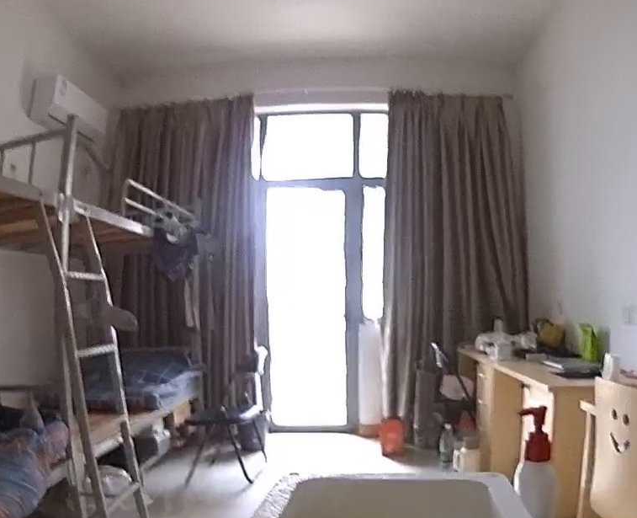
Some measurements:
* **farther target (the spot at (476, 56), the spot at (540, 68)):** The spot at (476, 56).
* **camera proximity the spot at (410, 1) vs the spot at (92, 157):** The spot at (410, 1).
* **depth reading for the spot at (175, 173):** 13.5 feet.
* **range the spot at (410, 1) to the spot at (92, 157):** 8.6 feet.
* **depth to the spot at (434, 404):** 10.8 feet.
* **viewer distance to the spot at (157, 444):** 10.0 feet.
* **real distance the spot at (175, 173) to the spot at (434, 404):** 8.8 feet.
